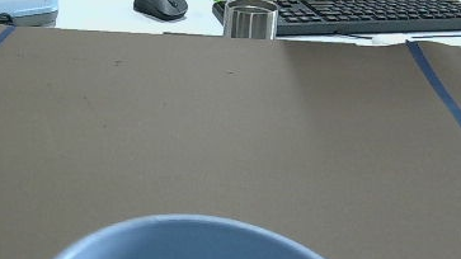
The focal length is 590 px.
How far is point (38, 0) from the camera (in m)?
0.929
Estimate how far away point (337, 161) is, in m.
0.387
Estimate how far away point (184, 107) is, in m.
0.452
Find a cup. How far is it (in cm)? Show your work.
Pixel: (250, 18)
Opposite edges: (223, 17), (275, 20)
Size in pixels = √((275 - 223)² + (20 - 17)²) = 52 px
True size ≈ 5.5 cm
Depth = focal length · true size / size in pixels = 590 · 5.5 / 52 = 62.4 cm
